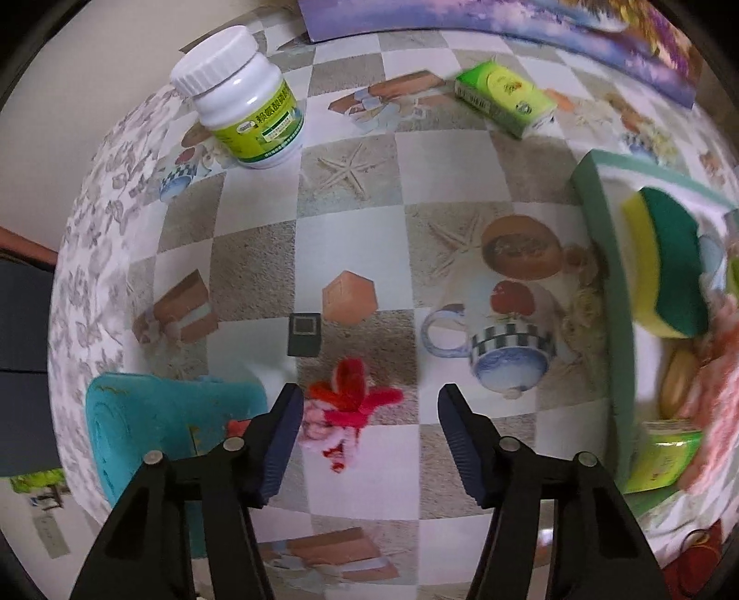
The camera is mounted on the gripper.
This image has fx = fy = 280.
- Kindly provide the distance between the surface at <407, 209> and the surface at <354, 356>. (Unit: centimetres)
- My estimate is 8.9 centimeters.
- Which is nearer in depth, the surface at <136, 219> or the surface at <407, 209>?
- The surface at <407, 209> is nearer.
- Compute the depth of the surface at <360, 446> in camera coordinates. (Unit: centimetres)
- 14.4 centimeters, roughly.
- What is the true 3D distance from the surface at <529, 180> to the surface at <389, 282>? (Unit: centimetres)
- Just about 11.5 centimeters.
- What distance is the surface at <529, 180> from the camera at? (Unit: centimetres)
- Estimated at 14.5 centimeters.
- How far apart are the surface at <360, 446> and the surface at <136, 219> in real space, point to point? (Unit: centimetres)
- Best guess: 29.2 centimeters.
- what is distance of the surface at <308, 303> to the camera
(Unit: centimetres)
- The surface at <308, 303> sits about 15.9 centimeters away.
